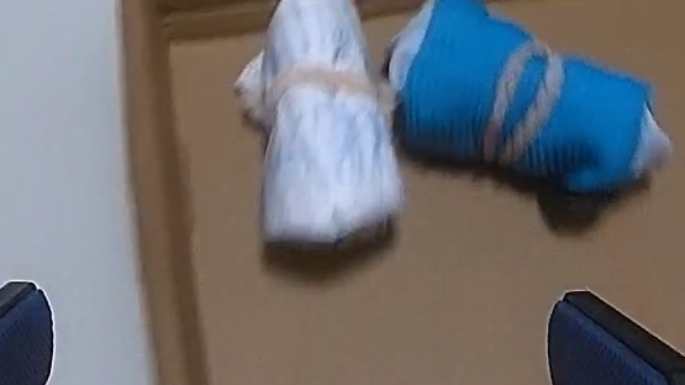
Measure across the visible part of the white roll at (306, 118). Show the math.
Physical size: about 3.7 cm
Endpoints: (262, 127), (382, 104)
Size in the image = sqrt((382 - 262)^2 + (127 - 104)^2) = 122 px
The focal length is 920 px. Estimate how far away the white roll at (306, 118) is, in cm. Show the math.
Distance from the camera = focal length * physical size / size in the image = 920 * 3.7 / 122 = 27.9 cm
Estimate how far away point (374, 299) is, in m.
0.275
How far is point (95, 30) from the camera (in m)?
0.315
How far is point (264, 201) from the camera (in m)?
0.272
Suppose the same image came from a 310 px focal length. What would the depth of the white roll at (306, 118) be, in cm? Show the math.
Distance from the camera = focal length * physical size / size in the image = 310 * 3.7 / 122 = 9.4 cm
